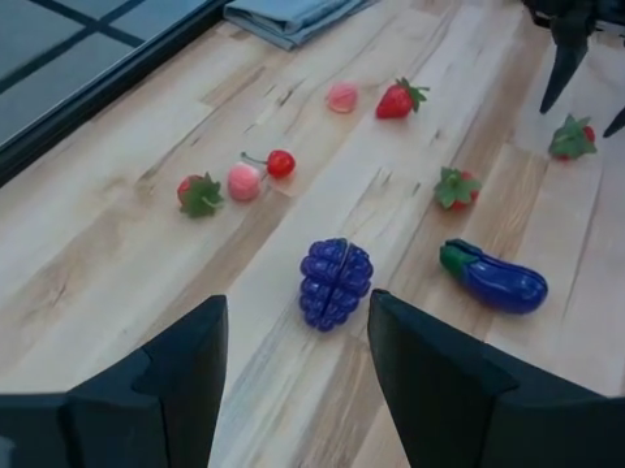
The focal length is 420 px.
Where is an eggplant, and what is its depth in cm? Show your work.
Pixel: (494, 276)
Endpoints: (481, 301), (498, 259)
Size in the image = sqrt((498 - 481)^2 + (301 - 259)^2) = 45 px
True size: about 3.3 cm
Depth = focal length * true size / size in the image = 420 * 3.3 / 45 = 30.8 cm
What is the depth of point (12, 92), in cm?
175.6
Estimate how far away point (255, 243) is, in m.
0.342
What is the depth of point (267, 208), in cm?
36.2
